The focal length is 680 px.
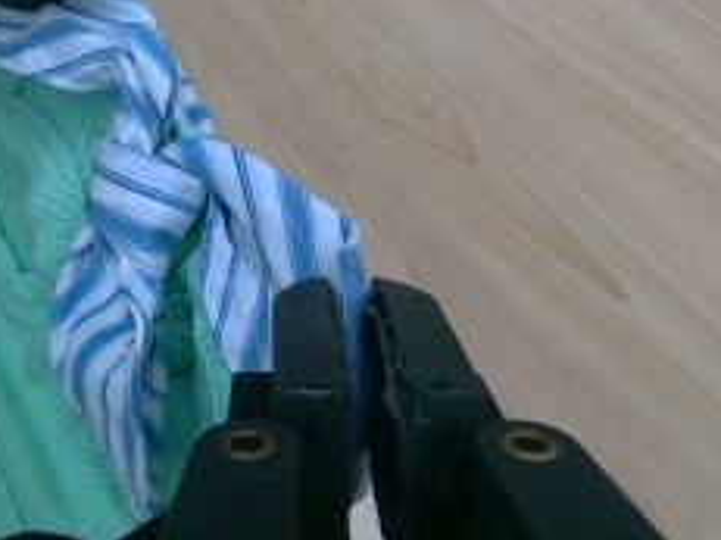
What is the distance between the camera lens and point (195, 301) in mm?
99

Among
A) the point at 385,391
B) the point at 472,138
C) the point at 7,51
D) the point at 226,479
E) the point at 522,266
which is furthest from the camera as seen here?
the point at 472,138

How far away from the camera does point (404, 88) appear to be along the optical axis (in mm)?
271

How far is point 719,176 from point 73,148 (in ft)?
0.777

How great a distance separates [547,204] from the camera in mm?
255

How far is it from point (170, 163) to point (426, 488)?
0.060m

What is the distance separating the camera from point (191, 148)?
0.100 metres

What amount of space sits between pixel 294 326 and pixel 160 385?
0.031 meters

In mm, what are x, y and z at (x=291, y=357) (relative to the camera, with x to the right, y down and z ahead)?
(-8, 10, 75)

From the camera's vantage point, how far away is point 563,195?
0.847 feet

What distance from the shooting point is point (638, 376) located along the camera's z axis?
23.0 cm

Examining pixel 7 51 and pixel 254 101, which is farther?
pixel 254 101

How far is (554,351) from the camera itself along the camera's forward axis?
0.230m

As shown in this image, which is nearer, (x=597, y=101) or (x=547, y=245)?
(x=547, y=245)

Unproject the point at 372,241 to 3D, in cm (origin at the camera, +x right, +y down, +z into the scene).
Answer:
(0.4, -1.0, 23.9)

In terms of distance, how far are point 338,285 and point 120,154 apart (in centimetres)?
4.0

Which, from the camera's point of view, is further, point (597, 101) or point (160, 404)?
point (597, 101)

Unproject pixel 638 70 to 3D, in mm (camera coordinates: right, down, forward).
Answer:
(112, -81, 291)

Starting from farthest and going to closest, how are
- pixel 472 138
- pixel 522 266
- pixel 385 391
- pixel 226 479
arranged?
1. pixel 472 138
2. pixel 522 266
3. pixel 385 391
4. pixel 226 479

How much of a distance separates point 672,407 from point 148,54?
0.192m

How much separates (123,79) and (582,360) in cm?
17.1

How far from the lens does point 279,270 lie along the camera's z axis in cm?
9.3

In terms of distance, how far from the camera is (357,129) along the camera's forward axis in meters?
0.260
